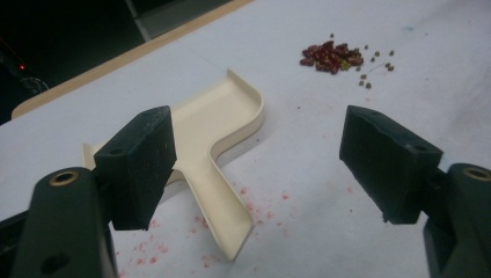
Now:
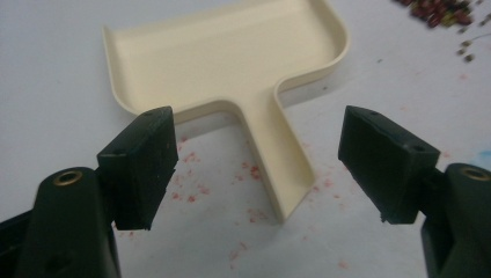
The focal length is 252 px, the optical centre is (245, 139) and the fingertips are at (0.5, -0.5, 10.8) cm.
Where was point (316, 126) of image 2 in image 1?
[254, 171]
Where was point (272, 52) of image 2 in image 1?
[211, 126]
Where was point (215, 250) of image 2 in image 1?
out of view
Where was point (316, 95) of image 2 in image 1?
[251, 147]
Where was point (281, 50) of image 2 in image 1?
[218, 122]
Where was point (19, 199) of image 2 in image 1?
out of view
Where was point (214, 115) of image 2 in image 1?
[171, 184]
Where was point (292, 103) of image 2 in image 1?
[232, 159]
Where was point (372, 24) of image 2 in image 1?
[288, 84]
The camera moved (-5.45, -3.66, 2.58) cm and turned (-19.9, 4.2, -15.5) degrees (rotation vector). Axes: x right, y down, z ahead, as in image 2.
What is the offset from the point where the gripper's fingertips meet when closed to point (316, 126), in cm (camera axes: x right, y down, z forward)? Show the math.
Match in image 1: (254, 171)
Lens distortion: small
Without the rotation = (254, 171) rotated by (19.9, -4.2, 15.5) degrees = (239, 82)
Parallax in x = 239 - 316 = -77 px
Pixels from centre = 239 - 245 = -6 px
Depth = (focal length * move right - pixels from centre * move ahead) / parallax = (252 * (-5.45) - (-6) * 2.58) / (-77) = (-1373.4 - (-15.48)) / (-77) = -1357.92 / (-77) = 17.6 cm
Right of the camera = (x - centre x) * depth / focal length = (316 - 245) * 17.6 / 252 = 5.0 cm
Down from the camera = (y - centre y) * depth / focal length = (126 - 139) * 17.6 / 252 = -0.9 cm
From the fingertips = (right, down, depth) - fingertips = (5.0, -0.9, 17.6) - (0.5, -0.5, 10.8) = (4.5, -0.4, 6.8) cm
Would the fingertips close on that exact spot? no
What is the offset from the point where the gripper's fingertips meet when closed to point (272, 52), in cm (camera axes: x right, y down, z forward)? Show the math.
Match in image 1: (211, 126)
Lens distortion: small
Without the rotation = (211, 126) rotated by (19.9, -4.2, 15.5) degrees = (206, 20)
Parallax in x = 206 - 272 = -66 px
Pixels from centre = 206 - 245 = -39 px
Depth = (focal length * move right - pixels from centre * move ahead) / parallax = (252 * (-5.45) - (-39) * 2.58) / (-66) = (-1373.4 - (-100.62)) / (-66) = -1272.78 / (-66) = 19.3 cm
Right of the camera = (x - centre x) * depth / focal length = (272 - 245) * 19.3 / 252 = 2.1 cm
Down from the camera = (y - centre y) * depth / focal length = (52 - 139) * 19.3 / 252 = -6.7 cm
From the fingertips = (right, down, depth) - fingertips = (2.1, -6.7, 19.3) - (0.5, -0.5, 10.8) = (1.6, -6.2, 8.5) cm
Would the fingertips close on that exact spot? no
